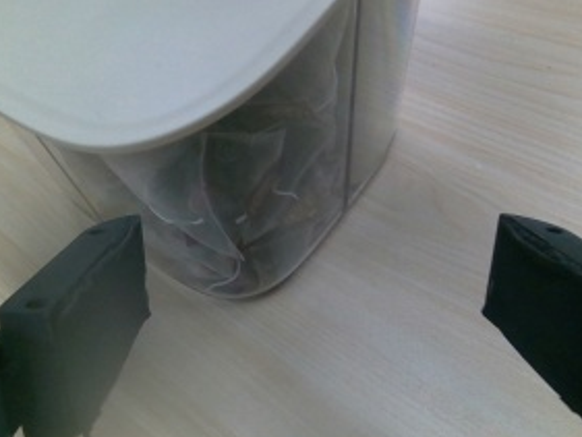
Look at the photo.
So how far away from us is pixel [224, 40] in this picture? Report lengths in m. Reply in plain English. About 0.120m.
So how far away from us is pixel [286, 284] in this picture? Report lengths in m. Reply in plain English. About 0.202m.
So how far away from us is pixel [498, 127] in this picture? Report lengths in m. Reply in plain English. About 0.248m.
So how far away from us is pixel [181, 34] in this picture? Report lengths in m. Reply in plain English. About 0.126m.
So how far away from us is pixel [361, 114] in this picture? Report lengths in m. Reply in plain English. About 0.179m.
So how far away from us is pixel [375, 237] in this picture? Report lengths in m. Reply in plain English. About 0.214m.
